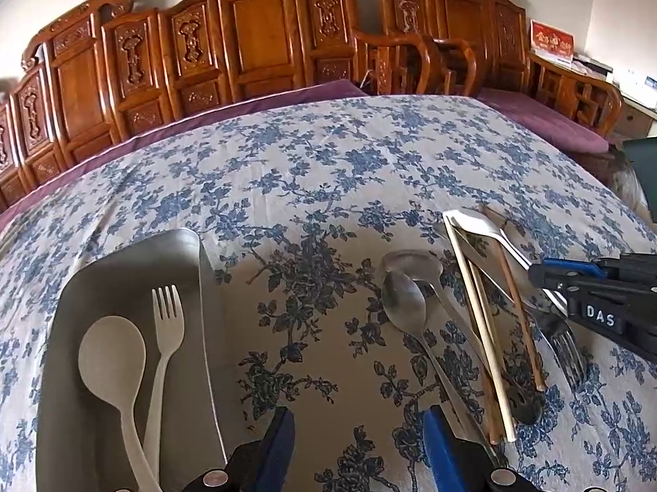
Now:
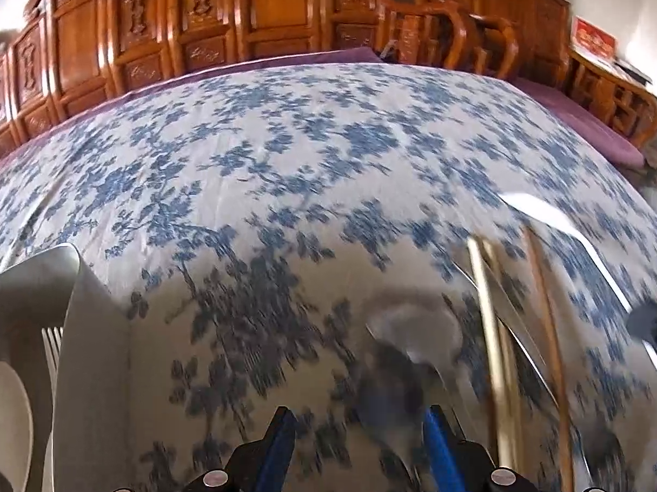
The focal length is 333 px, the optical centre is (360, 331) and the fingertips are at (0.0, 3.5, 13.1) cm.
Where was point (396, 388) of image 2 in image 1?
[408, 301]
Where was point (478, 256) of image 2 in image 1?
[450, 228]
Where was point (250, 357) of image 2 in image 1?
[312, 294]
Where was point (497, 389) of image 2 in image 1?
[473, 304]
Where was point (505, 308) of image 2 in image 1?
[473, 255]
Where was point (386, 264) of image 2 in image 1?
[391, 237]
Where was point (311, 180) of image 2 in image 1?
[330, 192]
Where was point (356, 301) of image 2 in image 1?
[375, 258]
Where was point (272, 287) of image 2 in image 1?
[319, 256]
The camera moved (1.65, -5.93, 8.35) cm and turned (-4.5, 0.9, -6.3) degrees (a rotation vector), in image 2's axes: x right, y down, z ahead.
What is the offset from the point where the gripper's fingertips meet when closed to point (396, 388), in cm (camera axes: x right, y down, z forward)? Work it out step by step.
Same point in image 1: (408, 301)
Lens distortion: small
Without the rotation = (408, 301) rotated by (4.5, -0.9, 6.3) degrees = (408, 280)
Disparity in y = 280 - 388 = -108 px
Pixels from centre = 280 - 331 = -51 px
Depth = (focal length × move down - pixels from centre × move ahead) / disparity = (333 × (-5.93) - (-51) × 8.35) / (-108) = (-1974.69 - (-425.85)) / (-108) = -1548.84 / (-108) = 14.3 cm
Right of the camera = (x - centre x) × depth / focal length = (396 - 360) × 14.3 / 333 = 1.5 cm
Down from the camera = (y - centre y) × depth / focal length = (388 - 331) × 14.3 / 333 = 2.4 cm
Offset = (right, down, depth) - fingertips = (1.5, 2.4, 14.3) - (0.0, 3.5, 13.1) = (1.5, -1.1, 1.2) cm
If I closed now, would that point be between the fingertips? maybe
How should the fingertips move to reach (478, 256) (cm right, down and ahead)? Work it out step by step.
Same point in image 1: (450, 228)
Lens distortion: too large to triangulate
Depth ≈ 17.2 cm
Right of the camera ≈ 6.5 cm
Down from the camera ≈ -4.1 cm
Offset = (right, down, depth) - fingertips = (6.5, -4.1, 17.2) - (0.0, 3.5, 13.1) = (6.5, -7.6, 4.1) cm
If I closed now, would that point be between the fingertips? no
